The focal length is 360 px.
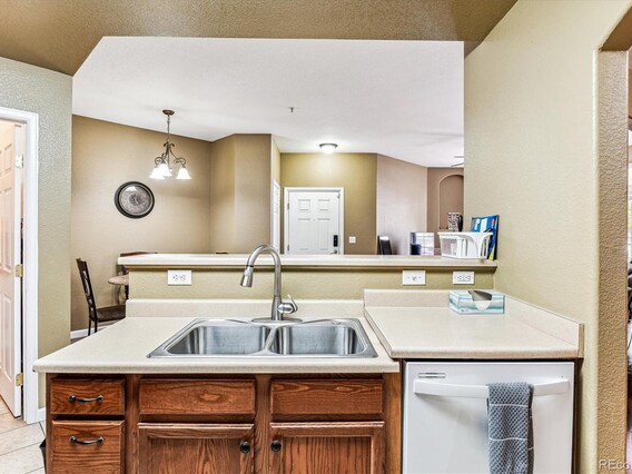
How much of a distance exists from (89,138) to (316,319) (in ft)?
13.2

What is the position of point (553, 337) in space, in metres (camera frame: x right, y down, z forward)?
(0.86, 0.36, 1.29)

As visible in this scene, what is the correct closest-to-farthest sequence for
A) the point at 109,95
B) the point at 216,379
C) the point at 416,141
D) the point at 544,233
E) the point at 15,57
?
the point at 216,379 < the point at 544,233 < the point at 15,57 < the point at 109,95 < the point at 416,141

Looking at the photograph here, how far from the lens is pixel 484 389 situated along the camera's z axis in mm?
1119

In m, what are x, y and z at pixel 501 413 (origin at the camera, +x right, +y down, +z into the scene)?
(0.57, 0.54, 1.10)

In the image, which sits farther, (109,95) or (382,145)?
(382,145)

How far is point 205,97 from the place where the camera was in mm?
3584

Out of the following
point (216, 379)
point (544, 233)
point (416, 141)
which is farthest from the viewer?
point (416, 141)

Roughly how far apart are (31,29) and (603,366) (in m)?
2.94

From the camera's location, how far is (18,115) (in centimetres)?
226

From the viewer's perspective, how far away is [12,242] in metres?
2.39

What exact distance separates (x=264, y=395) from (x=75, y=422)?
61 cm

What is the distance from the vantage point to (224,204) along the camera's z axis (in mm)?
5121

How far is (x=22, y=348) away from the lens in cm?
238

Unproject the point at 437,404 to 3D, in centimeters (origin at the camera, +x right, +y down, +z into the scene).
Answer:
(39, 54, 115)

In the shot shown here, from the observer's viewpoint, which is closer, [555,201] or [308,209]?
[555,201]

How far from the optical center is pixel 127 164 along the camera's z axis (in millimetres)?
4551

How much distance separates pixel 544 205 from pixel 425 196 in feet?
20.4

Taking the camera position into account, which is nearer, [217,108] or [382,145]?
[217,108]

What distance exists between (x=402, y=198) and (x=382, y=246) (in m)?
1.28

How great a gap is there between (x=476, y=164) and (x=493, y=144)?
194 mm

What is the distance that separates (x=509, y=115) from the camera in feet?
5.33

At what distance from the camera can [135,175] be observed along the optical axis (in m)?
4.62
